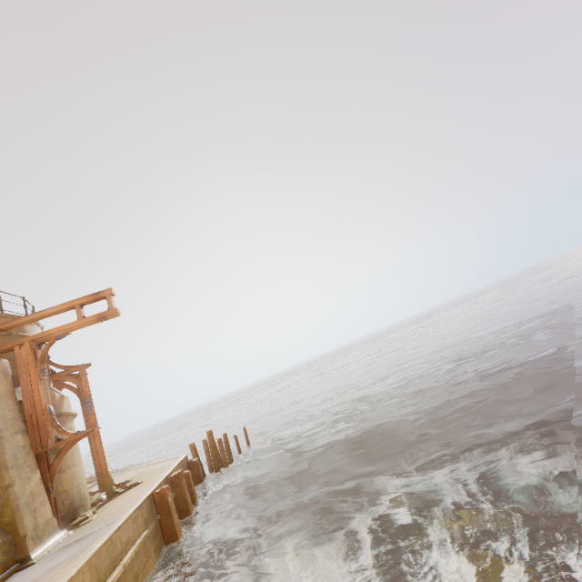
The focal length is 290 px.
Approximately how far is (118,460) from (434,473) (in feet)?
239

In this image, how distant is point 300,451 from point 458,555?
1175 centimetres

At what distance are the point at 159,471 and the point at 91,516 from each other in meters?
3.26

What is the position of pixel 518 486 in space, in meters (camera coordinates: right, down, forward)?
(4.92, 4.22, 6.29)

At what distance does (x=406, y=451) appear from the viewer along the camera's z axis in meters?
10.3

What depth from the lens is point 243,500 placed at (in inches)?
475

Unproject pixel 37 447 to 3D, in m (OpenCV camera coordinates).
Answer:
(-7.38, 4.57, 8.48)

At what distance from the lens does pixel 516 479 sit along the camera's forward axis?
661cm

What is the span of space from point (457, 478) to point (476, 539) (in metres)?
3.18

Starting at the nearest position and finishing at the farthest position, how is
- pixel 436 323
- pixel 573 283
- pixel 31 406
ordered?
pixel 31 406 < pixel 573 283 < pixel 436 323

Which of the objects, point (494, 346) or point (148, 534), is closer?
point (148, 534)

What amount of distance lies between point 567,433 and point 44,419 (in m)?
14.6

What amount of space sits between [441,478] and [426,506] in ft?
3.91

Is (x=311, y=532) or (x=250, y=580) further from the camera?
(x=311, y=532)

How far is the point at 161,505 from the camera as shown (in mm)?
8742

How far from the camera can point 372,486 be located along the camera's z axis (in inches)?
353

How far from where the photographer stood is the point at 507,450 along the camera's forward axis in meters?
7.89

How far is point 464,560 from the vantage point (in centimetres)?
450

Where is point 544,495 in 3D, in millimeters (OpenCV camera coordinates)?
(4930, 3974, 5664)

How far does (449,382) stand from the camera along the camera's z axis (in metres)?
16.6

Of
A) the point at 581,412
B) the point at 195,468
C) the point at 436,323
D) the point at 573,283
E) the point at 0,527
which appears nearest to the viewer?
the point at 0,527

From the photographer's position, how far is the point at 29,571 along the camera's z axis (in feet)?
20.5

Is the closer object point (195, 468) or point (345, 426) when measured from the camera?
point (195, 468)
